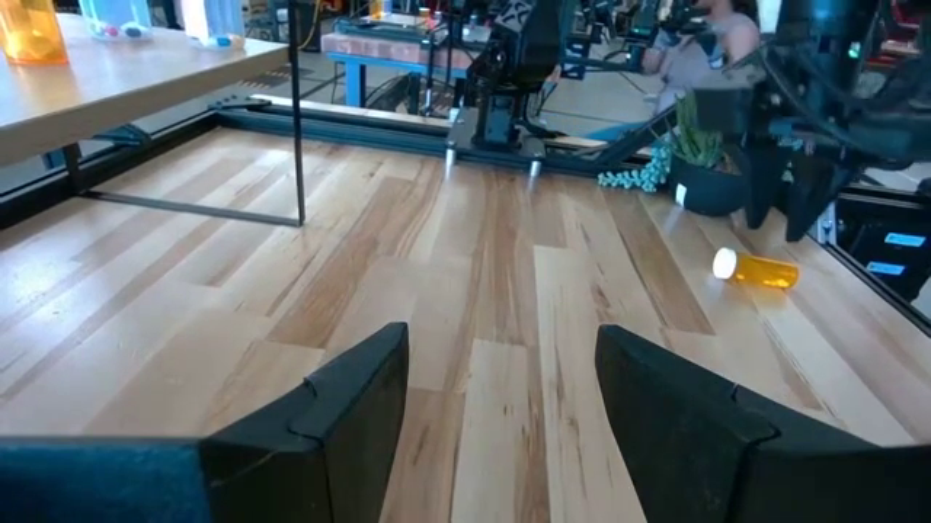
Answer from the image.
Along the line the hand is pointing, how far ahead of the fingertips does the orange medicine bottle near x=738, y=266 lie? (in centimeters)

29 centimeters or so.

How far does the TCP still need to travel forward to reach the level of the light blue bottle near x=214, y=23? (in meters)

0.22 meters along the approach axis.

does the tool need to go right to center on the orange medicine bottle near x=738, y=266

Yes.

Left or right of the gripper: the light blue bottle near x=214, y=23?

Left, judging by the image.

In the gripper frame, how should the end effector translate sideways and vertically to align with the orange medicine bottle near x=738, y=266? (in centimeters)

Move the gripper 23 centimeters right and 9 centimeters down.

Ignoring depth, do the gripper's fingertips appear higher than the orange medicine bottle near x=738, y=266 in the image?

No.

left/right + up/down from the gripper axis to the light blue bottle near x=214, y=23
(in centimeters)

The alignment correction needed for the light blue bottle near x=214, y=23 in the end effector's frame is 17 centimeters left and 10 centimeters up.

